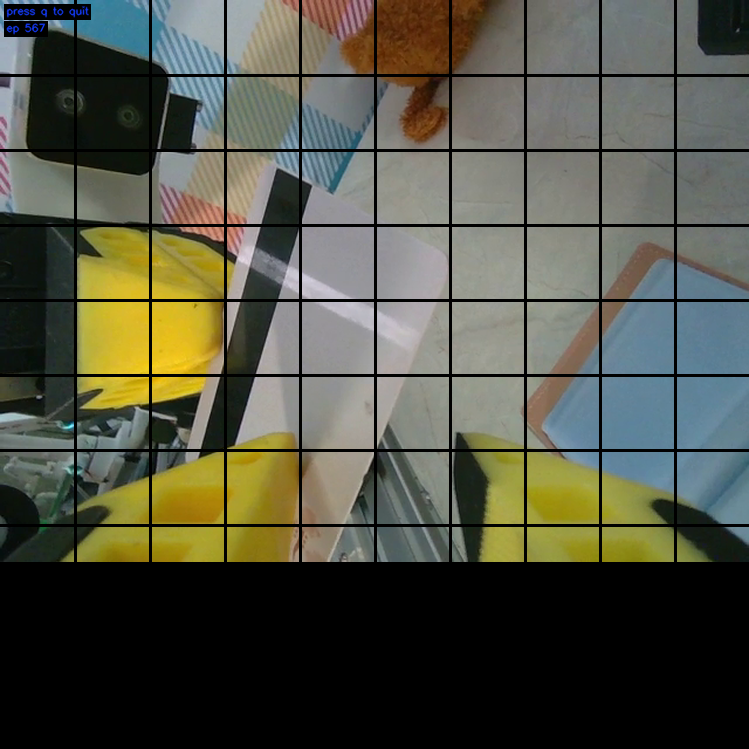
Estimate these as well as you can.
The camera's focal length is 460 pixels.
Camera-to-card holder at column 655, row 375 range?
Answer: 181 mm
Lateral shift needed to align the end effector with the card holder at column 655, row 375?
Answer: 112 mm to the right
